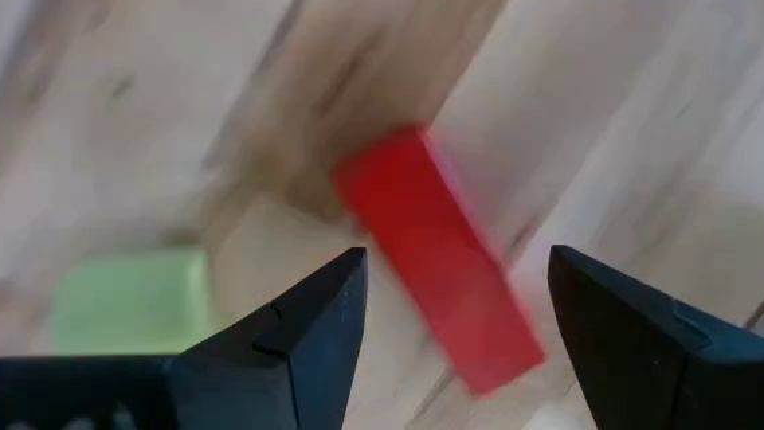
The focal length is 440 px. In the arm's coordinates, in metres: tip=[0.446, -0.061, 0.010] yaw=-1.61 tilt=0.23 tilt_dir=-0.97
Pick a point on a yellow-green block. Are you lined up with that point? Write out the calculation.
Yellow-green block: pixel (134, 300)
Spot straight below the gripper: (458, 256)
Offset right in the image ≈ -0.085 m
Offset up in the image ≈ -0.011 m
Image right, in the arm's axes = (cos(yaw), sin(yaw)) = (cos(-1.61), sin(-1.61)) = (-0.039, -0.999)
Image up, in the arm's axes = (-sin(yaw), cos(yaw)) = (0.999, -0.039)
Move = offset right * image right + offset up * image up = -0.085 * (-0.039, -0.999) + (-0.011) * (0.999, -0.039) = (-0.008, 0.085) m
Target = tip + move = (0.446, -0.061) + (-0.008, 0.085) = (0.438, 0.024) m
Distance to move = sqrt((-0.008)^2 + 0.085^2) = 0.085 m
Lined up (within 0.02 m)? 0.085 >= 0.02, so no
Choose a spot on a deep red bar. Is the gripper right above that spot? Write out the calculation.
Deep red bar: pixel (391, 180)
Spot straight below the gripper: (458, 256)
Offset right in the image ≈ -0.017 m
Offset up in the image ≈ 0.020 m
Image right, in the arm's axes = (cos(yaw), sin(yaw)) = (cos(-1.61), sin(-1.61)) = (-0.039, -0.999)
Image up, in the arm's axes = (-sin(yaw), cos(yaw)) = (0.999, -0.039)
Move = offset right * image right + offset up * image up = -0.017 * (-0.039, -0.999) + 0.020 * (0.999, -0.039) = (0.021, 0.016) m
Target = tip + move = (0.446, -0.061) + (0.021, 0.016) = (0.467, -0.045) m
Distance to move = sqrt(0.021^2 + 0.016^2) = 0.026 m
Lined up (within 0.02 m)? 0.026 >= 0.02, so no
